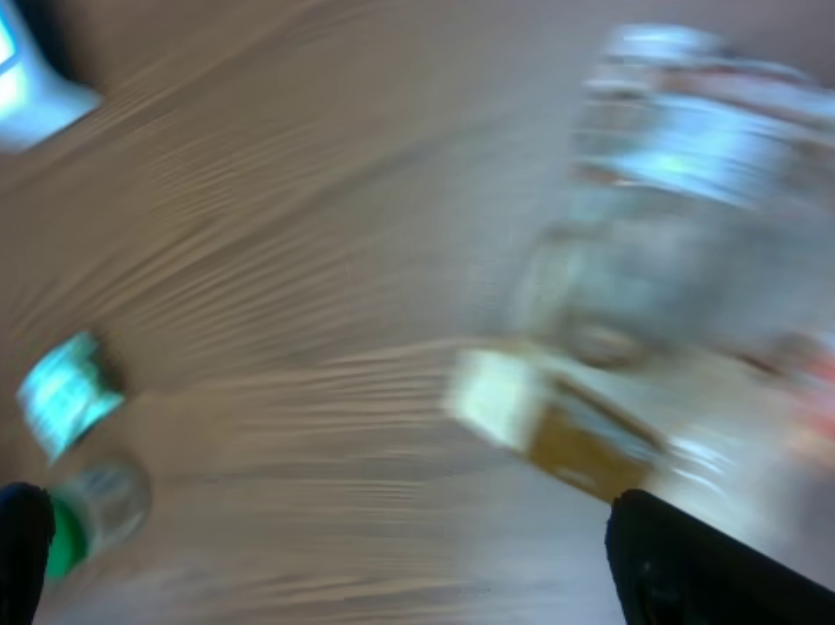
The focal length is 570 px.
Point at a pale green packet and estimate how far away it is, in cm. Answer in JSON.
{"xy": [67, 397], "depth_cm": 49.3}
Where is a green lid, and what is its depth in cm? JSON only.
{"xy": [70, 543], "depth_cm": 43.2}
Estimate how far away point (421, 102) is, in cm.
33.4
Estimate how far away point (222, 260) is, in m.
0.42
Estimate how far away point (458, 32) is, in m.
0.32
